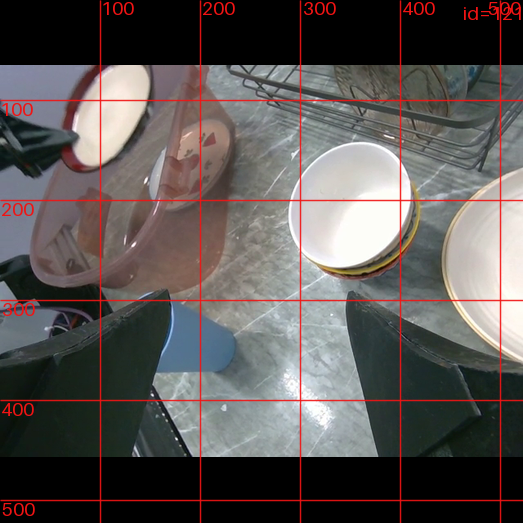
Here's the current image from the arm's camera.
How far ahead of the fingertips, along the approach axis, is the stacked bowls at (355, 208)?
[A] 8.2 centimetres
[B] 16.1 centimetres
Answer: [B]
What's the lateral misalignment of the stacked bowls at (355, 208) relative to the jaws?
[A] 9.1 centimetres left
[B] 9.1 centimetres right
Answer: [B]
